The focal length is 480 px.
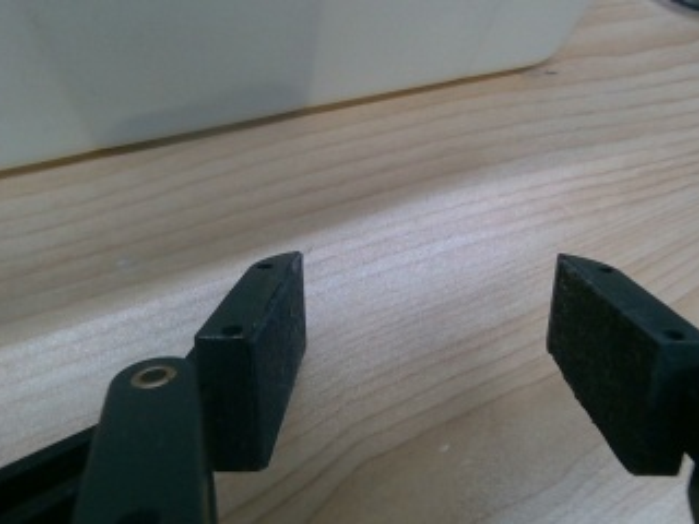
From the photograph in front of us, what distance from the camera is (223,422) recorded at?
7.2 cm

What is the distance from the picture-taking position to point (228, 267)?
0.395ft

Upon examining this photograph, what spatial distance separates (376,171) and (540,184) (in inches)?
2.13

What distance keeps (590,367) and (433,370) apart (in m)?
0.04

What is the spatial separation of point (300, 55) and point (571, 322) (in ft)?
0.30

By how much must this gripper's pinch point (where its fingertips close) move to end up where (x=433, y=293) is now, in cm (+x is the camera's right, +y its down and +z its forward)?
(0.5, 0.1, 1.2)

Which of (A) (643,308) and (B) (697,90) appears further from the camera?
(B) (697,90)

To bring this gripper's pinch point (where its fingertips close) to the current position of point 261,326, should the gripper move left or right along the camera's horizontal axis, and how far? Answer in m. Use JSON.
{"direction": "left", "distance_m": 0.031}

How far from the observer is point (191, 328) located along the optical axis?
11.2cm

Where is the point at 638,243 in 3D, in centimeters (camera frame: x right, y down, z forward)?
(9.1, -0.6, 14.3)

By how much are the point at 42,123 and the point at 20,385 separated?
0.06m

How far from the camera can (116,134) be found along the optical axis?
0.12m

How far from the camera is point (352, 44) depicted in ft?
0.41

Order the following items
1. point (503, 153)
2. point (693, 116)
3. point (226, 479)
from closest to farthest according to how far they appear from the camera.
point (226, 479) < point (503, 153) < point (693, 116)

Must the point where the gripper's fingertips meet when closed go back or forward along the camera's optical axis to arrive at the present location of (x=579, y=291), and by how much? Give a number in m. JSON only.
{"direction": "back", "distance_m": 0.027}

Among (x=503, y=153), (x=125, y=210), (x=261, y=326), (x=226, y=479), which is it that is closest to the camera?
(x=261, y=326)

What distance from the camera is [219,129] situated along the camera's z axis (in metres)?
0.14

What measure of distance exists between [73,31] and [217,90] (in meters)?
0.03

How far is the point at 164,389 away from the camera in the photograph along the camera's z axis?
6.5 centimetres

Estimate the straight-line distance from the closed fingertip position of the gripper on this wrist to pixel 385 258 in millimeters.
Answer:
19

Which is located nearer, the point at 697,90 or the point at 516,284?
the point at 516,284

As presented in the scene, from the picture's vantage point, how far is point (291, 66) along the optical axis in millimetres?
124

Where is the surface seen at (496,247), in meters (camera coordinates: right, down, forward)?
(0.043, -0.004, 0.134)

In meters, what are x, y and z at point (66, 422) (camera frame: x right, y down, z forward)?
(-0.057, 0.033, 0.099)

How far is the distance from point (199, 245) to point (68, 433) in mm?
49

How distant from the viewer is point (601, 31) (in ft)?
0.64
